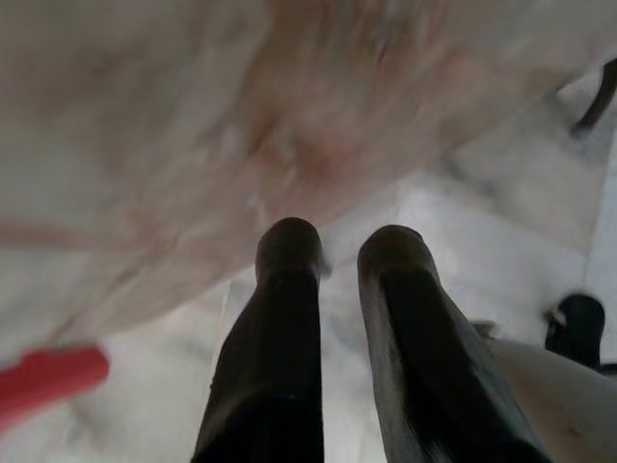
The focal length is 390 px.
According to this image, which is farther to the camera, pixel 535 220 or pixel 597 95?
pixel 535 220

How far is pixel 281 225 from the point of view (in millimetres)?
136

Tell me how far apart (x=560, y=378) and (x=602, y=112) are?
0.550 m

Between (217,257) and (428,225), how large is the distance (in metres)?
0.430

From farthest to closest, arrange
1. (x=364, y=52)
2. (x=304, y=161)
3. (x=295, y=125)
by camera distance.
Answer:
(x=304, y=161) → (x=295, y=125) → (x=364, y=52)

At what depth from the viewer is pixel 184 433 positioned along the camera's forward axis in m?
0.658

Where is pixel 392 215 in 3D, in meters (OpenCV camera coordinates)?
(0.138, -0.026, 0.646)

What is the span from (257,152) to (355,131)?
0.216 ft

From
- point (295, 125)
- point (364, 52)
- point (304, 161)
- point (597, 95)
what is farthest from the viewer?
point (597, 95)

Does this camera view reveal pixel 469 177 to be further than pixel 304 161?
Yes

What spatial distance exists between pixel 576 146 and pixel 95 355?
0.883 meters

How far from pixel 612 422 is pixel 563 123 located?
1.999ft

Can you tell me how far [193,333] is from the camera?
666 millimetres

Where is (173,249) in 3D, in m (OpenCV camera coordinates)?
(-0.088, 0.011, 0.247)

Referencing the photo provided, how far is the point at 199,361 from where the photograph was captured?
0.662m

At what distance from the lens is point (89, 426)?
0.677 m

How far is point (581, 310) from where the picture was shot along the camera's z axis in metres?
0.597

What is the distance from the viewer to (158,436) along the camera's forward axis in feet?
2.175

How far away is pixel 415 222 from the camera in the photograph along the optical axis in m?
0.642

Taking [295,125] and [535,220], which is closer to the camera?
[295,125]

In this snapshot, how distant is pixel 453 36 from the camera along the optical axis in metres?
0.180

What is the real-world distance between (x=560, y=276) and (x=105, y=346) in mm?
780

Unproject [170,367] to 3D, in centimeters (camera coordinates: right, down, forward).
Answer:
(-24.3, 23.5, 66.7)
